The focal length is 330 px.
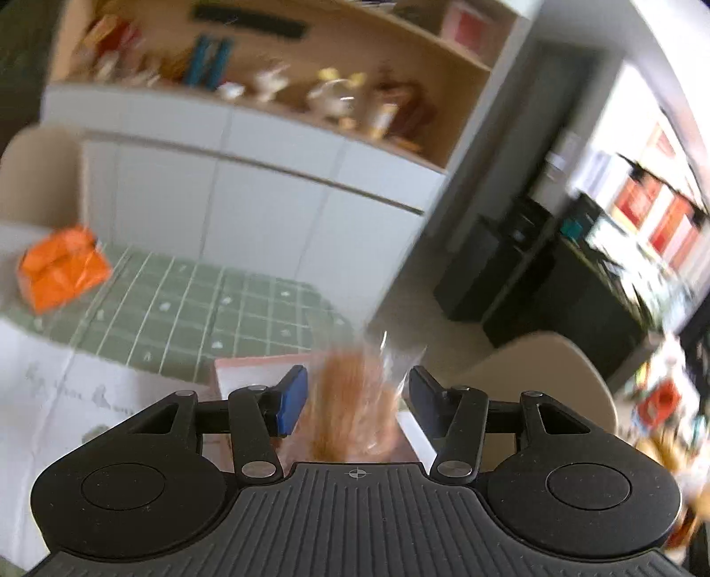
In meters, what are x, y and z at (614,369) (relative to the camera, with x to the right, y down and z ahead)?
(1.448, 0.431, 1.397)

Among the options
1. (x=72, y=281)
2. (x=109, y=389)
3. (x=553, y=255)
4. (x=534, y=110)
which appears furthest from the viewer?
(x=534, y=110)

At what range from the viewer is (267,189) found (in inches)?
45.12

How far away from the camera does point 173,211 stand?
1.113 m

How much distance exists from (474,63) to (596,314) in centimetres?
143.3

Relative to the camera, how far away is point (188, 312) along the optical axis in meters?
0.456

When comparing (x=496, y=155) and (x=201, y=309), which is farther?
(x=496, y=155)

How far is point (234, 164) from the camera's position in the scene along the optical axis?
1059mm

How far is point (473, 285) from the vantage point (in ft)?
6.911

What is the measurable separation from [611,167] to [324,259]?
1930 millimetres

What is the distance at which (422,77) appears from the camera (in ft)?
3.972

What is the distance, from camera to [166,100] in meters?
0.851

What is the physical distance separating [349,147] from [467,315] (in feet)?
5.158

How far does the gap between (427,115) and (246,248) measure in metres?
0.983

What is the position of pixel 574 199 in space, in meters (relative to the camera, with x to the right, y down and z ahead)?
(1.361, -0.576, 1.675)

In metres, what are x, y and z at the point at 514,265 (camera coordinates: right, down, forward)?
(1.061, -0.182, 2.034)

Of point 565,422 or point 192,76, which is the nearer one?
point 565,422

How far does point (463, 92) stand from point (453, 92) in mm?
69

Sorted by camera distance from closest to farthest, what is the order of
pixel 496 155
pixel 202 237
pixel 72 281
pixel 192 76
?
pixel 72 281 → pixel 192 76 → pixel 202 237 → pixel 496 155

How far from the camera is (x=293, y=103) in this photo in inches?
46.33

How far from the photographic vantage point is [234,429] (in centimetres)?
7.3

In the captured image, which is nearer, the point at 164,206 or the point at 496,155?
the point at 164,206

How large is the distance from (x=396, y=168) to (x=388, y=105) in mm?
252
